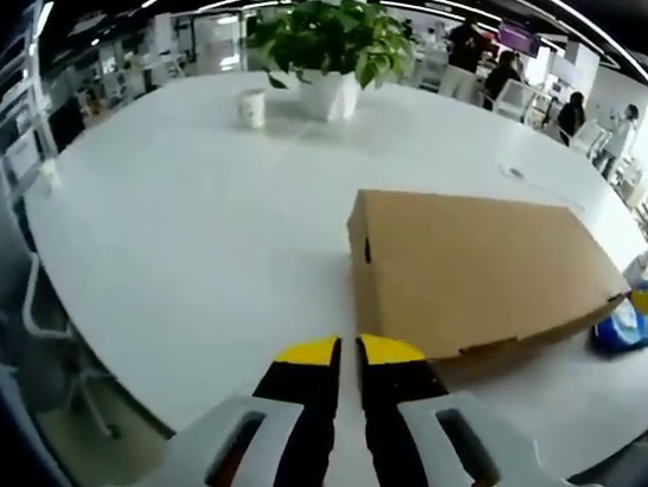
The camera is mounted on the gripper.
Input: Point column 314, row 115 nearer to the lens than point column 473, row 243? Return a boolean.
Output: false
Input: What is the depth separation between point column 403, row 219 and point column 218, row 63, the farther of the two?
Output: 404.4 cm
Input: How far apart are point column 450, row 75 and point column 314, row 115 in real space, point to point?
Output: 247.9 cm
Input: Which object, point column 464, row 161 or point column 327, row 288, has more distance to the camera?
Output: point column 464, row 161
